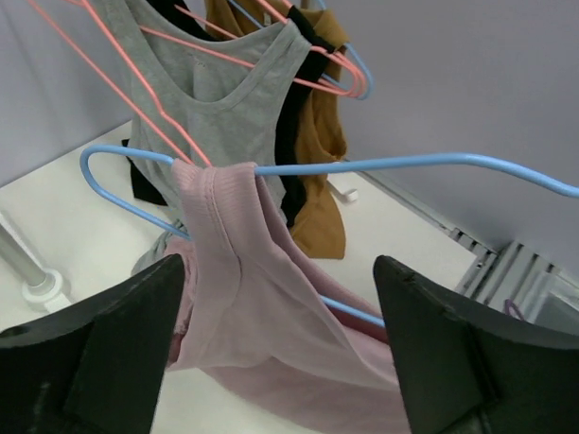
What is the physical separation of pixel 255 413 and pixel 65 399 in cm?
47.0

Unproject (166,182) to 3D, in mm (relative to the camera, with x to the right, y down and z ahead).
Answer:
(-198, -56, 589)

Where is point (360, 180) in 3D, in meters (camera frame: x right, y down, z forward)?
(0.144, -0.075, 0.748)

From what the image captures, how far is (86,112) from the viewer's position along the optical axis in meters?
0.70

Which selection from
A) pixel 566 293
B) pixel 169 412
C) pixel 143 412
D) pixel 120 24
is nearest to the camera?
pixel 143 412

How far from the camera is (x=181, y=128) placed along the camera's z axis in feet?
1.68

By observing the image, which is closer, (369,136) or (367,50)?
(367,50)

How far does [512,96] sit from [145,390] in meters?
0.62

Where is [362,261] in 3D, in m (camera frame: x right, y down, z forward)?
(0.126, 0.077, 0.636)

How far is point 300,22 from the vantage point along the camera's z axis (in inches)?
15.36

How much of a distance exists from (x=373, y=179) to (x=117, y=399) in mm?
727

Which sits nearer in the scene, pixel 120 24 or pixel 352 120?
pixel 120 24

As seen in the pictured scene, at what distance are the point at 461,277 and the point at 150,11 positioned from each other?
61.4cm

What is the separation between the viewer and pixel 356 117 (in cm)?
76.8

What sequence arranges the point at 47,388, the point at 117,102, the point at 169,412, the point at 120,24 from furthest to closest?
the point at 117,102
the point at 169,412
the point at 120,24
the point at 47,388

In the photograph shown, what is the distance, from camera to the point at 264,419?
0.48m

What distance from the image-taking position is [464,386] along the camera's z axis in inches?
3.20

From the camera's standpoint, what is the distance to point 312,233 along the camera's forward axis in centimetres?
64.2

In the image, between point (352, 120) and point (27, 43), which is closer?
point (27, 43)

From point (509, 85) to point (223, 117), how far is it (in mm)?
420

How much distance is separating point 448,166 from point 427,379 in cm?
65.9

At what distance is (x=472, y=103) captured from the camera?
1.946 ft

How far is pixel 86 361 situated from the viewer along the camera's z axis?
0.253 ft
